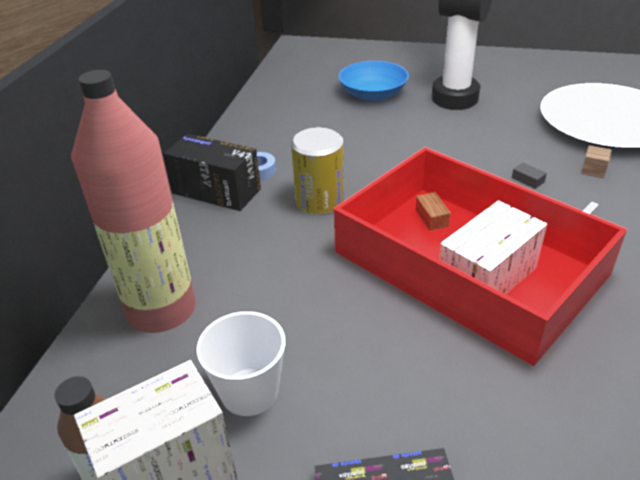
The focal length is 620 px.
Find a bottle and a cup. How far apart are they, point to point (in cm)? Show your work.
Bottle: at (132, 208), depth ≈ 63.6 cm
Cup: at (243, 356), depth ≈ 68.8 cm
Offset across the image ≈ 19.4 cm
Depth offset = 68.8 - 63.6 = 5.2 cm
Distance = sqrt(offset across the image^2 + depth offset^2) = sqrt(19.4^2 + 5.2^2) = 20.1 cm
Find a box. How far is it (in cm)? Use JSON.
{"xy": [496, 247], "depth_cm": 73.2}
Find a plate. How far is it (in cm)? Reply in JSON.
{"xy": [596, 113], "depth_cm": 111.7}
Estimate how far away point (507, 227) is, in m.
0.76
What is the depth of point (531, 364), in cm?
69.1
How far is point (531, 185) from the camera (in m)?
0.95
